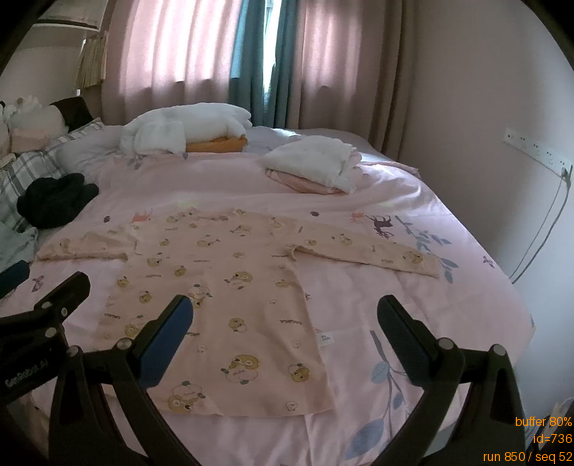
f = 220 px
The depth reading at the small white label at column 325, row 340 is 30.0cm.
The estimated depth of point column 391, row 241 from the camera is 52.5cm.
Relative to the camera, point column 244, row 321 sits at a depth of 31.2cm.
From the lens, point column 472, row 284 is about 41.5cm away.
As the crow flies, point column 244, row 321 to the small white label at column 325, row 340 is 12.5cm.
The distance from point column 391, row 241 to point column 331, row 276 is 22.0cm.
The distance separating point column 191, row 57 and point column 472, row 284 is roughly 179.5cm.
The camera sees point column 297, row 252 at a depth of 46.9cm.
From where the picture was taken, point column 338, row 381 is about 24.9cm away.
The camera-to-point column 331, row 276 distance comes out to 41.5cm.
